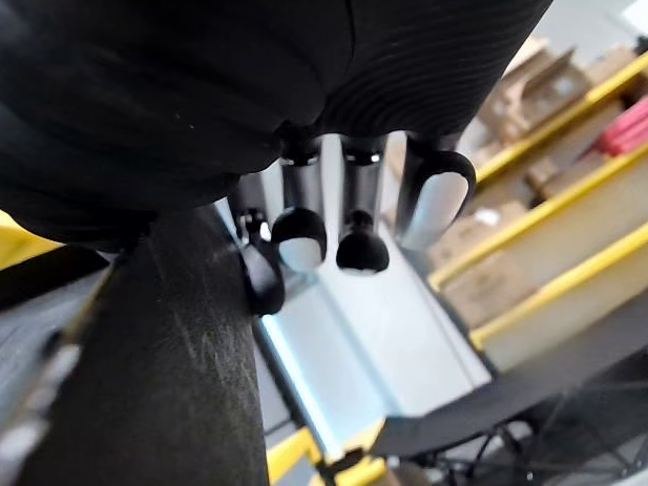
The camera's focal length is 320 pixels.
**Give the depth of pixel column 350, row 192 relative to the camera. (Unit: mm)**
Somewhere near 128 mm.

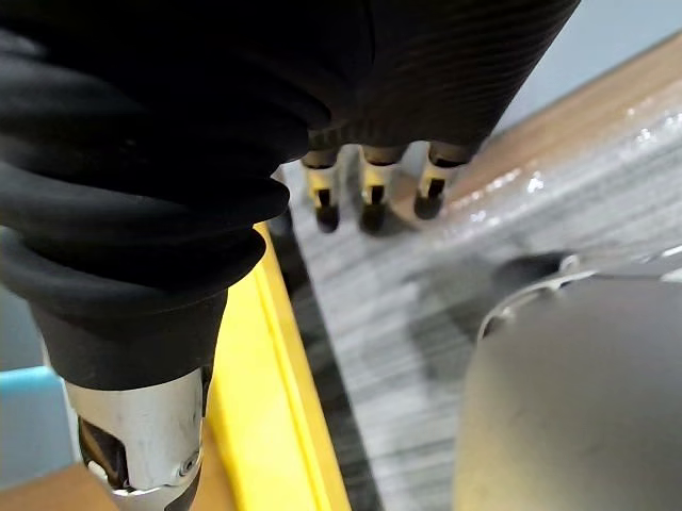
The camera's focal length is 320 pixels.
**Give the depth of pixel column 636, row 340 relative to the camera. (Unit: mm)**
Somewhere near 122 mm.

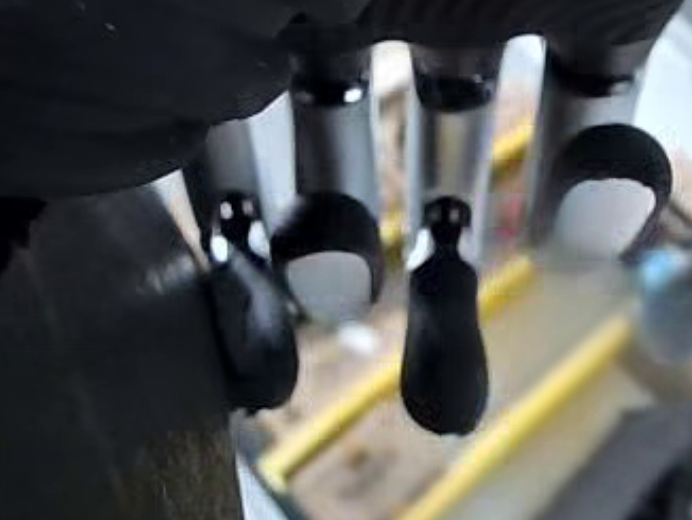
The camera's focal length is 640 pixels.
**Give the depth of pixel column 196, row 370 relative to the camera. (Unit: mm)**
Somewhere near 92 mm.

